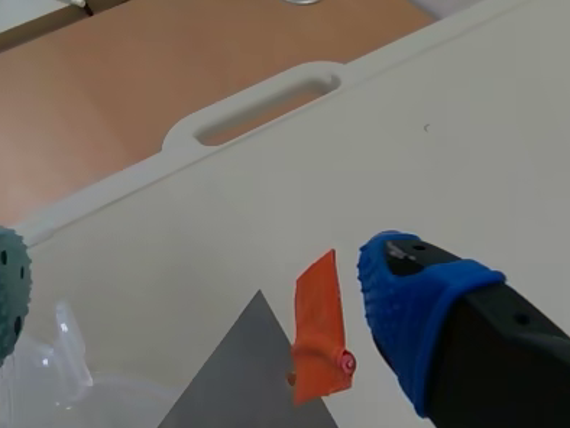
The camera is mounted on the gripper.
- Estimate, in the real 3D scene, the distance from pixel (337,109) to pixel (512,216). Give it in m. Format: JSON
- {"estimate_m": 0.12}
- Distance from pixel (252,116) to pixel (222,110) (m)? Format: JSON
- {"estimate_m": 0.02}
- Is pixel (336,103) in excess of 0.47 metres from the lens? Format: JSON
- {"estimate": false}
- Estimate the distance that separates pixel (418,230) and pixel (336,103). Give it in m. Format: JSON
- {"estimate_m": 0.10}
- i need the depth for pixel (337,109)
Give it in m. Format: JSON
- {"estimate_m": 0.35}
- How much larger is the depth of pixel (252,116) than that of pixel (418,230) (m)? Format: JSON
- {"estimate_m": 0.06}
